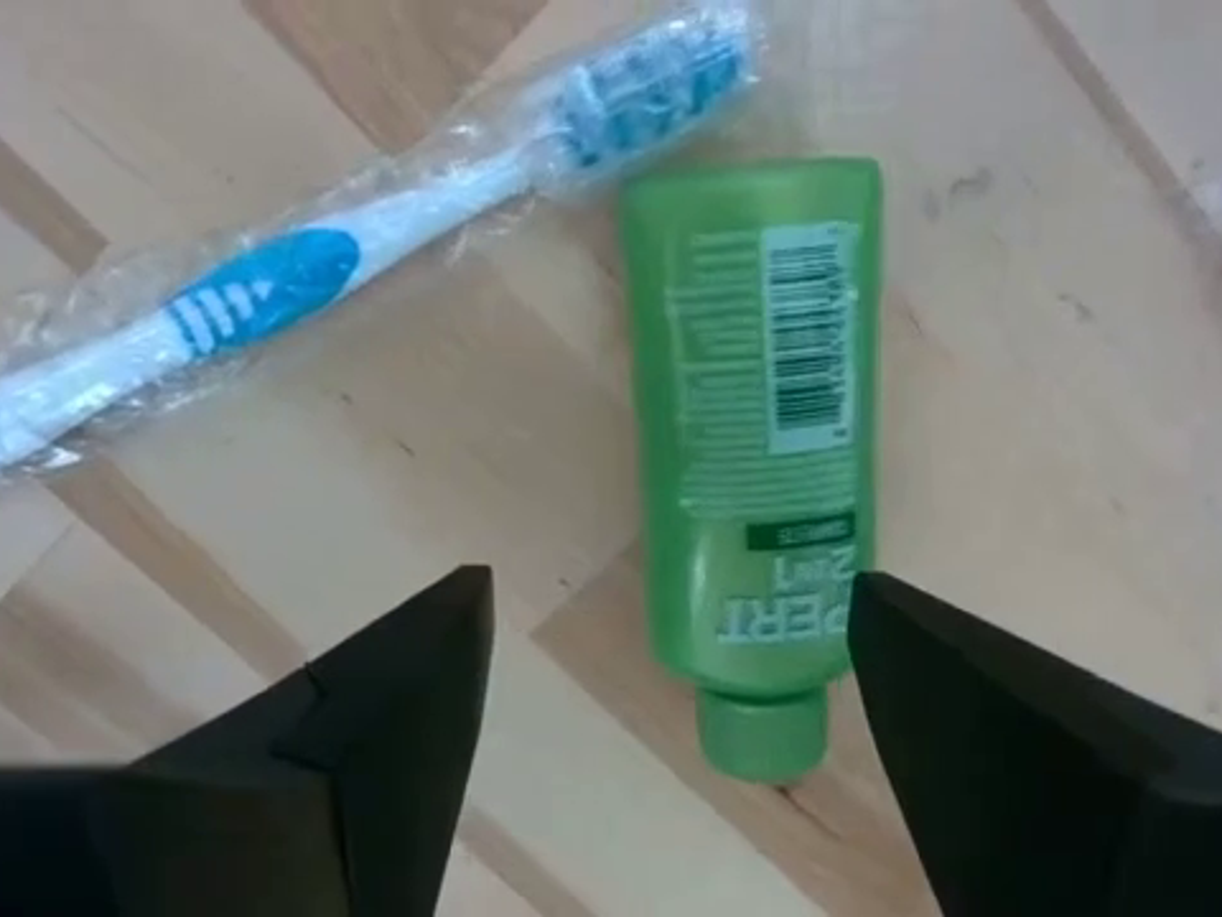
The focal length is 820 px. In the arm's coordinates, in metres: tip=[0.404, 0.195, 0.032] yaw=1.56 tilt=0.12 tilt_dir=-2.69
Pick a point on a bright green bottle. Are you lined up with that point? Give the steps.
Bright green bottle: at (759, 459)
Going straight down, the gripper lands at: (669, 551)
Gap right in the picture ≈ 0.012 m
Gap up in the picture ≈ 0.015 m
Picture right, in the arm's axes = (cos(yaw), sin(yaw)) = (cos(1.56), sin(1.56)) = (0.011, 1.000)
Picture up, in the arm's axes = (-sin(yaw), cos(yaw)) = (-1.000, 0.011)
Move = gap right * picture right + gap up * picture up = 0.012 * (0.011, 1.000) + 0.015 * (-1.000, 0.011) = (-0.015, 0.012) m
Goal = tip + move = (0.404, 0.195) + (-0.015, 0.012) = (0.389, 0.207) m
Length of the move = sqrt((-0.015)^2 + 0.012^2) = 0.019 m
Lined up (within 0.02 m)? 0.019 < 0.02, so yes
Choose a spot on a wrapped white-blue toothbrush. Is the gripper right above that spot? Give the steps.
Wrapped white-blue toothbrush: at (288, 268)
Going straight down, the gripper lands at: (669, 551)
Gap right in the picture ≈ -0.061 m
Gap up in the picture ≈ 0.042 m
Picture right, in the arm's axes = (cos(yaw), sin(yaw)) = (cos(1.56), sin(1.56)) = (0.011, 1.000)
Picture up, in the arm's axes = (-sin(yaw), cos(yaw)) = (-1.000, 0.011)
Move = gap right * picture right + gap up * picture up = -0.061 * (0.011, 1.000) + 0.042 * (-1.000, 0.011) = (-0.043, -0.061) m
Goal = tip + move = (0.404, 0.195) + (-0.043, -0.061) = (0.361, 0.134) m
Length of the move = sqrt((-0.043)^2 + (-0.061)^2) = 0.075 m
Lined up (within 0.02 m)? 0.075 >= 0.02, so no
